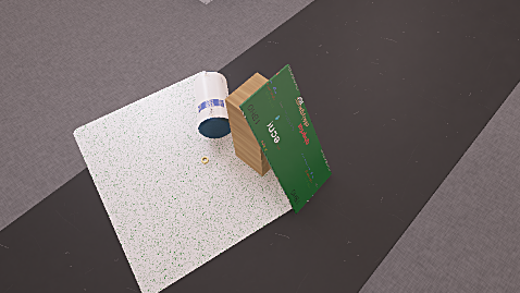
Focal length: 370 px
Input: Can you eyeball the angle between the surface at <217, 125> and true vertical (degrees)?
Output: 1
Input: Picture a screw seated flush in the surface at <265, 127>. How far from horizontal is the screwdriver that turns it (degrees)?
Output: 28
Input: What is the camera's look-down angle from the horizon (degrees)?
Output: 58
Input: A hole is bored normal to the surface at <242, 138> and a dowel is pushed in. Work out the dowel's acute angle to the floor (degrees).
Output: 0
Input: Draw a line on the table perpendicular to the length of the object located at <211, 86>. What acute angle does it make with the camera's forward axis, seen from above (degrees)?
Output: 80
